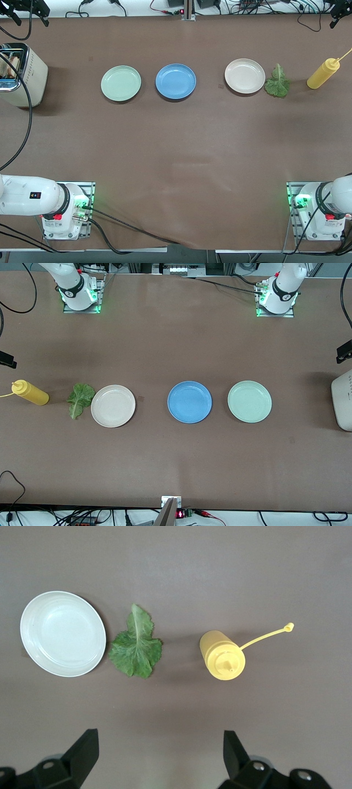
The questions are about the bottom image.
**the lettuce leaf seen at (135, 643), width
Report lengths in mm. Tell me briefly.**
Roughly 111 mm.

